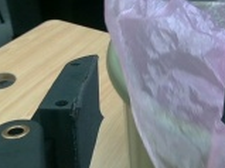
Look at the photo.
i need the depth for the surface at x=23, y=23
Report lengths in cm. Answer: about 169.8 centimeters
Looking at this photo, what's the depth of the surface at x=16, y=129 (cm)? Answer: about 7.5 centimeters
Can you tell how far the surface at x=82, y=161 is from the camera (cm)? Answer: about 8.7 centimeters
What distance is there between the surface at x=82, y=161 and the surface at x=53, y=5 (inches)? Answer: about 66.3 inches
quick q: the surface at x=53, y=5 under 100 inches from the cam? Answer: yep
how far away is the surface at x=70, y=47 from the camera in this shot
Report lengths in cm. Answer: about 64.0 centimeters
